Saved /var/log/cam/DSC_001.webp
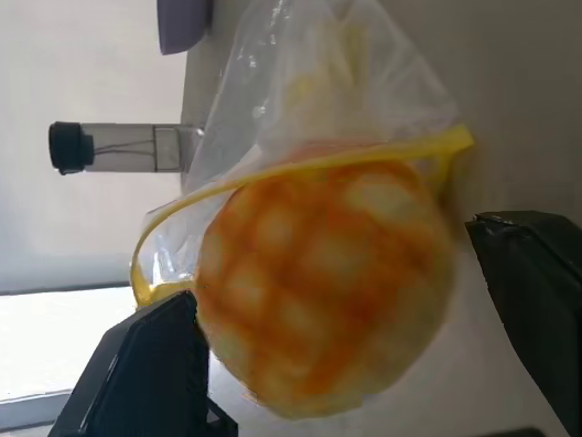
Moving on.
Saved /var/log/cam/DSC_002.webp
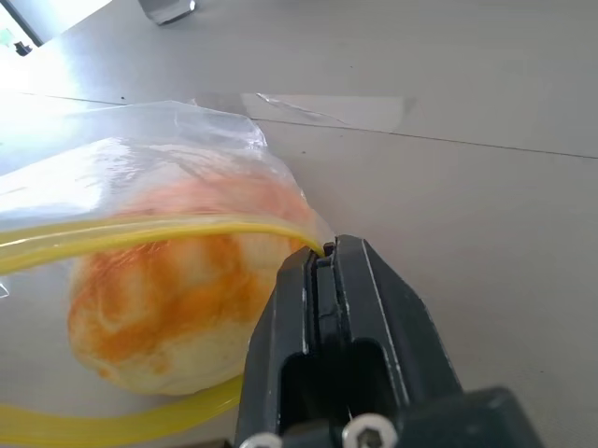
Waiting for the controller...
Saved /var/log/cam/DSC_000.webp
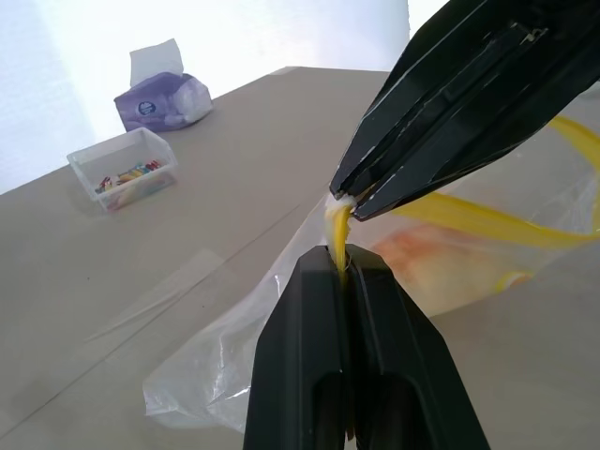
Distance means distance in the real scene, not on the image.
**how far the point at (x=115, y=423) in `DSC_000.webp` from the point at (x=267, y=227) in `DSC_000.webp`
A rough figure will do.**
7 in

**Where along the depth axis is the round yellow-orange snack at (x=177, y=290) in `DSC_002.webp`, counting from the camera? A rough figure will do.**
4 in

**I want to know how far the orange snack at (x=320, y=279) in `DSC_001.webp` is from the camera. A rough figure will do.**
3 in

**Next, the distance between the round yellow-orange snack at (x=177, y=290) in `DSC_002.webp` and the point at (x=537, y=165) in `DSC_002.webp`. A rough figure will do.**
7 in

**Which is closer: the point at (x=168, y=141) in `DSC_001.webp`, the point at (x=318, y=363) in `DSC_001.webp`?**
The point at (x=318, y=363) in `DSC_001.webp`

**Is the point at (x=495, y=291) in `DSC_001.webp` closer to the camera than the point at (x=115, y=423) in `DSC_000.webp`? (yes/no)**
Yes

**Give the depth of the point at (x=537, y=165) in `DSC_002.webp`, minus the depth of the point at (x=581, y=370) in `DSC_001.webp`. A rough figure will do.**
4 in

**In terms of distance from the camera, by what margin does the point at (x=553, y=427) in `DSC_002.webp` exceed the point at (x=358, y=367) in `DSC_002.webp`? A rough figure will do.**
2 in

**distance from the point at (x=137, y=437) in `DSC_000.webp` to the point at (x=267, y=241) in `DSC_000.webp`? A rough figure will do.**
6 in

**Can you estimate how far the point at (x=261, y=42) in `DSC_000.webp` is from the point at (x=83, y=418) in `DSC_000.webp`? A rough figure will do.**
34 in

